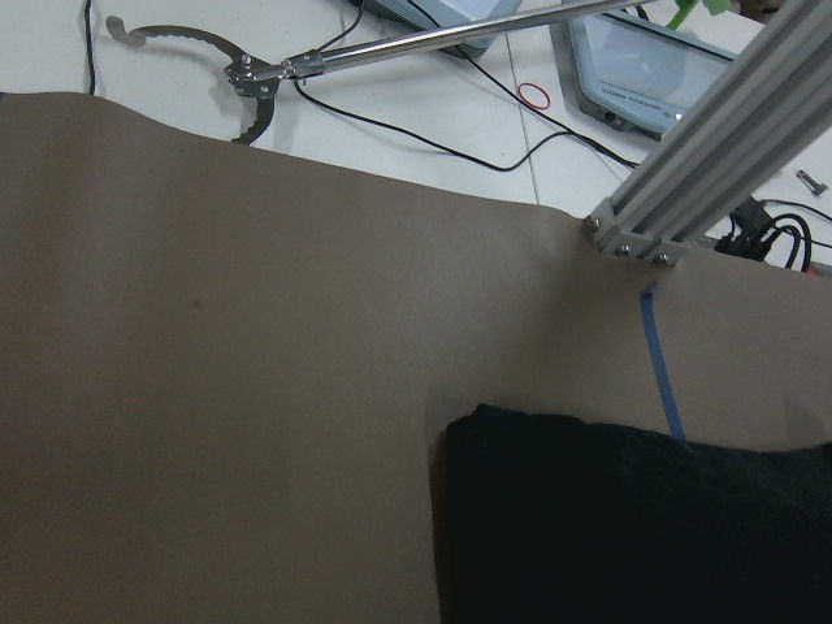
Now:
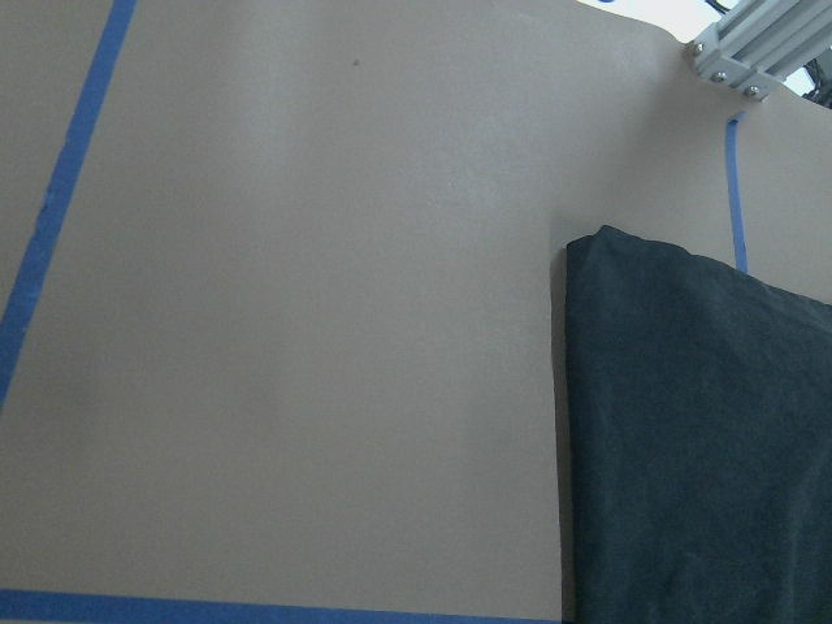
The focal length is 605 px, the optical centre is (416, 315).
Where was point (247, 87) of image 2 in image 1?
[48, 354]
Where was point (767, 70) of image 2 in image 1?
[673, 238]
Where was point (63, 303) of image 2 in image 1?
out of view
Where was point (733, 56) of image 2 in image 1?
[633, 230]
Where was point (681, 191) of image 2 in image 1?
[601, 386]
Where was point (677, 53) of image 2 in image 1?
[575, 230]
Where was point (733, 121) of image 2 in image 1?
[647, 294]
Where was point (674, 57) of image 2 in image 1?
[572, 235]
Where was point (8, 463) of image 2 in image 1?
out of view
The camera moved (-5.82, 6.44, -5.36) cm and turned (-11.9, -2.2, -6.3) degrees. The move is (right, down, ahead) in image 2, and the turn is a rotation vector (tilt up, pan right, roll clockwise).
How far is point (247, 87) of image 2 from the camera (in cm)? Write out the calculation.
Same point in image 1: (48, 354)
Lens distortion: small
Without the rotation = (48, 354) rotated by (11.9, 2.2, 6.3) degrees = (79, 189)
Shift in x = 79 - 247 = -168 px
Pixels from centre = 79 - 416 = -337 px
Depth = (focal length × move right - pixels from centre × move ahead) / shift = (605 × (-5.82) - (-337) × (-5.36)) / (-168) = (-3521.1 - 1806.32) / (-168) = -5327.42 / (-168) = 31.7 cm
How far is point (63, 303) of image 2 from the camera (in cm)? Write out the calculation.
Same point in image 1: out of view, so can't triangulate
Depth by eye ≈ 25.3 cm
